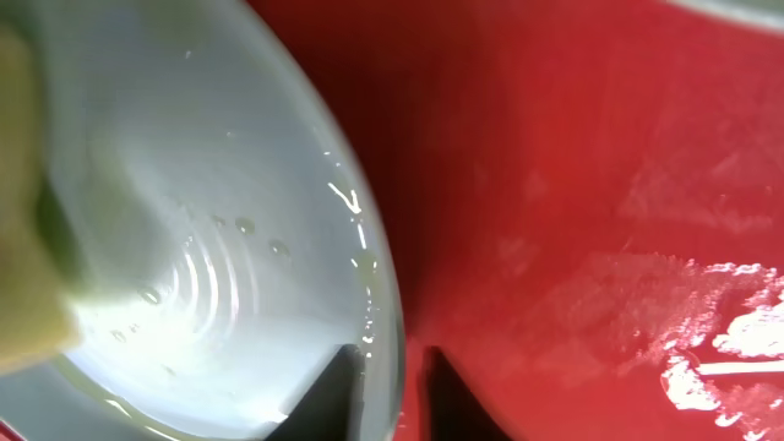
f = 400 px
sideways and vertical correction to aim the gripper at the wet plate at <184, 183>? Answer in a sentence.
The end effector points straight at the wet plate at <184, 183> after shifting 5.6 cm left and 3.5 cm up.
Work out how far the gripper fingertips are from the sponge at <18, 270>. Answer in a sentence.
The separation between the fingertips and the sponge at <18, 270> measures 11.6 cm.
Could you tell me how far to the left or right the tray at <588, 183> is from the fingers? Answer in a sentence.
The off-center distance of the tray at <588, 183> from the gripper centerline is 4.2 cm right.
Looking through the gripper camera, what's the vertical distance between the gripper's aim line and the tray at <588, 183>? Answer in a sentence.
To bring the jaws onto the tray at <588, 183> vertically in the wrist view, the gripper should travel 4.4 cm up.
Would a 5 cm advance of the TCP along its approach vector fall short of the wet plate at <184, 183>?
no
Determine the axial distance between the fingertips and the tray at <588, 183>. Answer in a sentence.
Moving straight along its axis, the tool tip reaches the level of the tray at <588, 183> after 0.6 cm.
